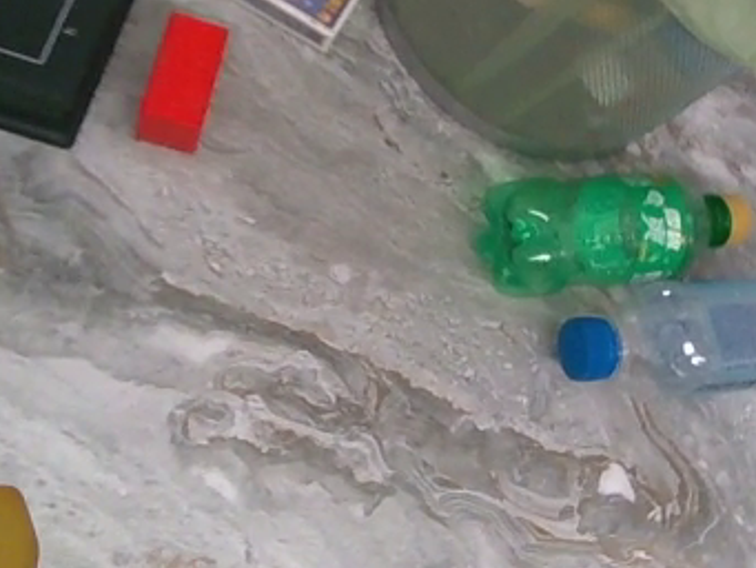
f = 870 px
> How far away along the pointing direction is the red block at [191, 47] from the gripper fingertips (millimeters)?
346mm or so.
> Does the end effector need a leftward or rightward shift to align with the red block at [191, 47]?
I'd say left.
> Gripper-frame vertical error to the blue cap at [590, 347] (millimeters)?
You'd move 177mm down.
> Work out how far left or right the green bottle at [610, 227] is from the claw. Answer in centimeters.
Looks like 7.6cm to the right.
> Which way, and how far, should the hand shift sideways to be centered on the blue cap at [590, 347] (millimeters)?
Around 64mm to the right.
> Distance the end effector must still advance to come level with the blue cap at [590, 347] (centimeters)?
Estimated 29.0cm.
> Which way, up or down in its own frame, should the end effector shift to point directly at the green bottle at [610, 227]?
It's down.
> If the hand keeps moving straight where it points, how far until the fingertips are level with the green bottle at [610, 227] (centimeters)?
Estimated 32.7cm.
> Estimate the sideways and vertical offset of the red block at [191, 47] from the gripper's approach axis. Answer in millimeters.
You'd move 132mm to the left and 42mm down.
